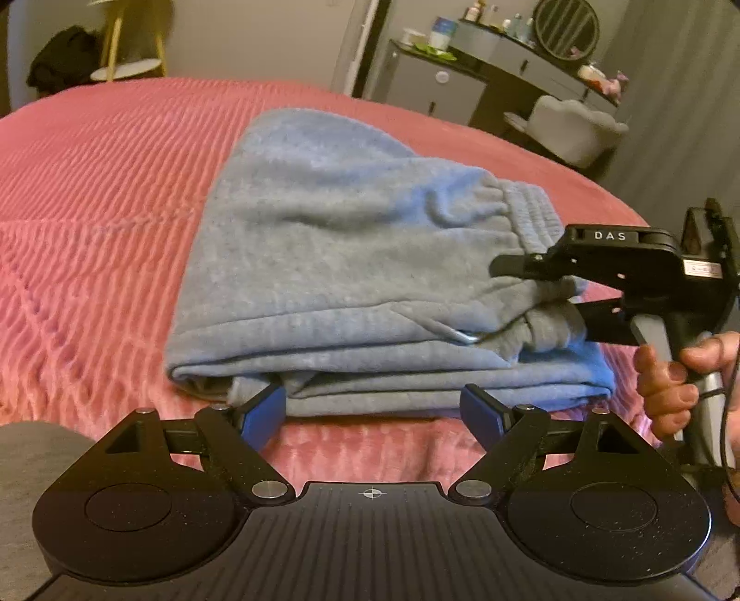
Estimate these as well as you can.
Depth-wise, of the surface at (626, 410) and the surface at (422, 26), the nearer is the surface at (626, 410).
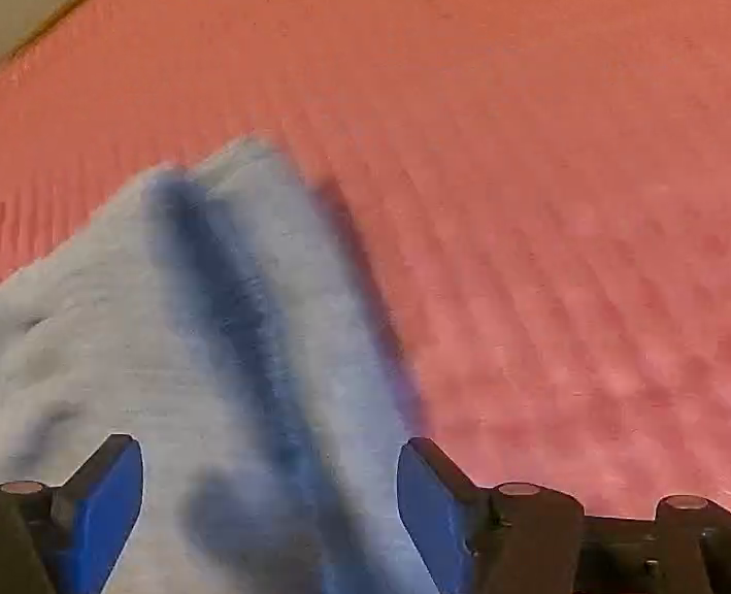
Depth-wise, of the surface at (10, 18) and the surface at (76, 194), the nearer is the surface at (76, 194).
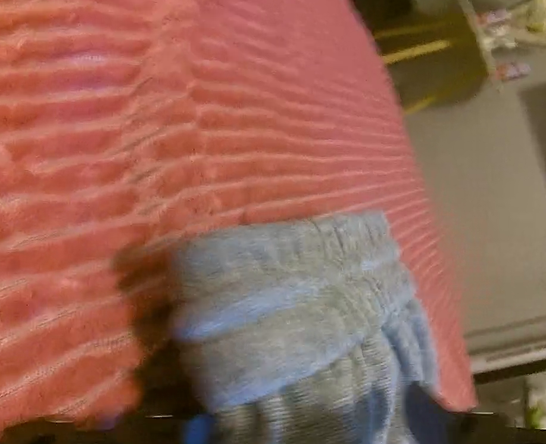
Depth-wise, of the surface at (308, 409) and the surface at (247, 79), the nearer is the surface at (308, 409).
